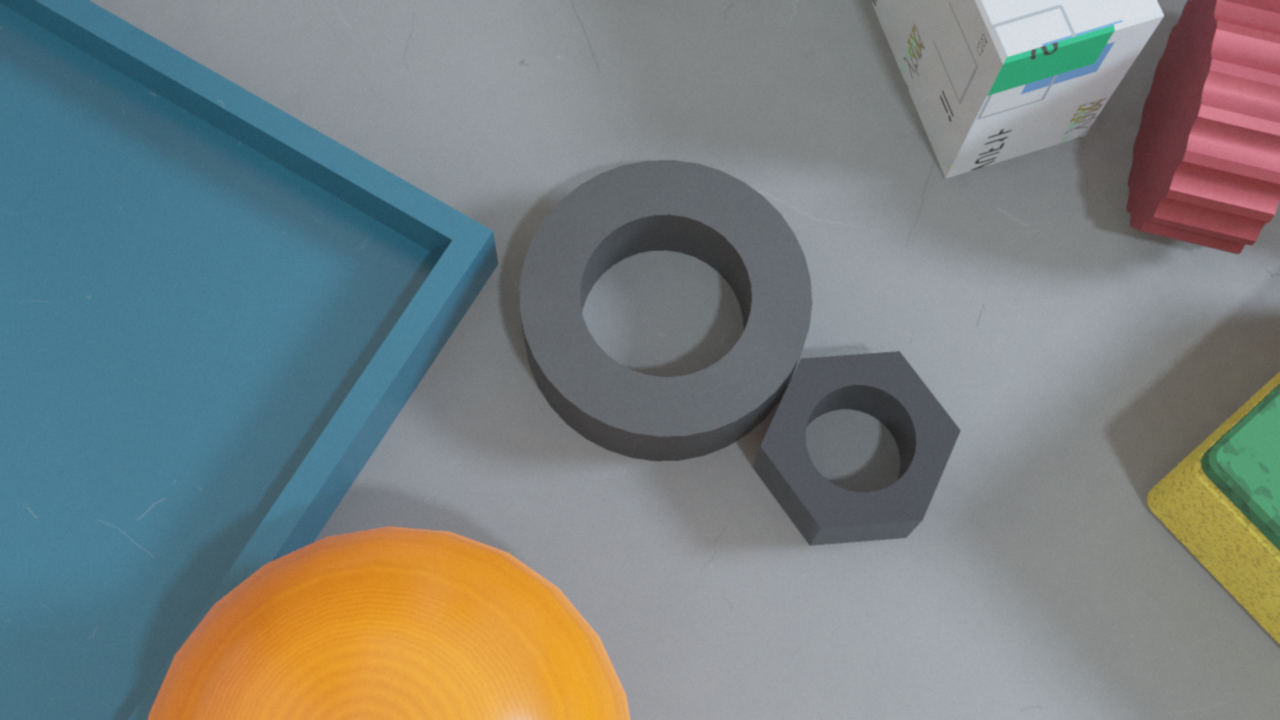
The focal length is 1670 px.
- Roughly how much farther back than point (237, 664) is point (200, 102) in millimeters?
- Approximately 83mm.
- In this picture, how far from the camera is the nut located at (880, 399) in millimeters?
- Approximately 312mm.
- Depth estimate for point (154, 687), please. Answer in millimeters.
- Approximately 287mm.
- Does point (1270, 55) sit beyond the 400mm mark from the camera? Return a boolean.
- False
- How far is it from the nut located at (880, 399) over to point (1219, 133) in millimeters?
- Approximately 77mm.
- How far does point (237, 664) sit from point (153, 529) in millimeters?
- Approximately 77mm.
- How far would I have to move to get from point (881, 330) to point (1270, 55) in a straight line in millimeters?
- Approximately 87mm.
